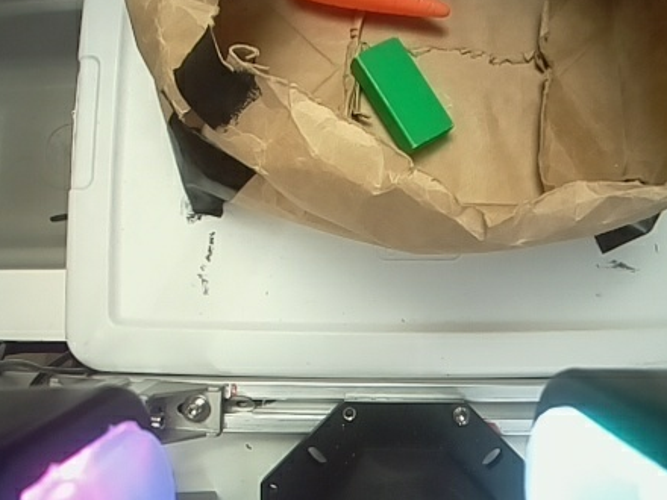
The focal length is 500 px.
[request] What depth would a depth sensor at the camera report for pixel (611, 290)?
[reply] approx. 29.2cm
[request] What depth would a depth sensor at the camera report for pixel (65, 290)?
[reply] approx. 30.1cm
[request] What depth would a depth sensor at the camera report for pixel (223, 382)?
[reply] approx. 29.8cm
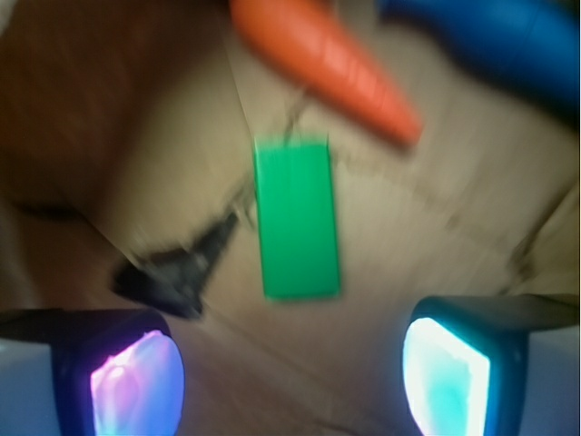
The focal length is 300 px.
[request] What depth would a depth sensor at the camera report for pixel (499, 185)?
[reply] approx. 11.5cm
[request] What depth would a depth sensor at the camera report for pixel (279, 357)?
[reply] approx. 13.1cm
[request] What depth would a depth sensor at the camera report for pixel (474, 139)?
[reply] approx. 11.8cm
